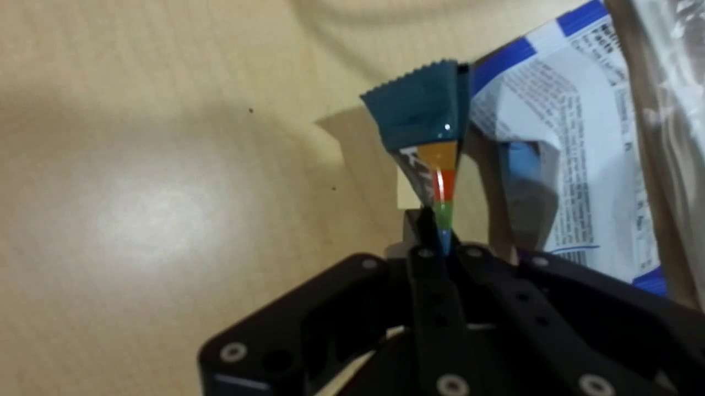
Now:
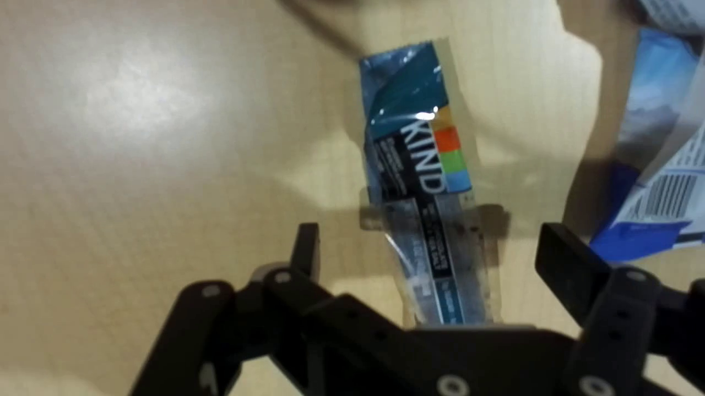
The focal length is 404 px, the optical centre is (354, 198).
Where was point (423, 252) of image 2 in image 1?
hidden
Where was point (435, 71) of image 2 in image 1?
moved
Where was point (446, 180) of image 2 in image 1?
moved
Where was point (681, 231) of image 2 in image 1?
hidden
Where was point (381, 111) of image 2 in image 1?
moved
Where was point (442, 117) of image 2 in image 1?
moved
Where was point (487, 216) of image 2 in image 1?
hidden
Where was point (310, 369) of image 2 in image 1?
on the gripper
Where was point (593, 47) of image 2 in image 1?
[466, 153]
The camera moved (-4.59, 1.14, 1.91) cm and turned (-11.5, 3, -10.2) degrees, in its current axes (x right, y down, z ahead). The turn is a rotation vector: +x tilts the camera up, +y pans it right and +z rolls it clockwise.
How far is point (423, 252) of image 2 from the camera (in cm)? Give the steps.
Same point in image 1: hidden, so can't triangulate
Estimated depth ≈ 18.3 cm
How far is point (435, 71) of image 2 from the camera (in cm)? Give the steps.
Same point in image 1: it moved, so can't triangulate
Estimated depth ≈ 15.7 cm
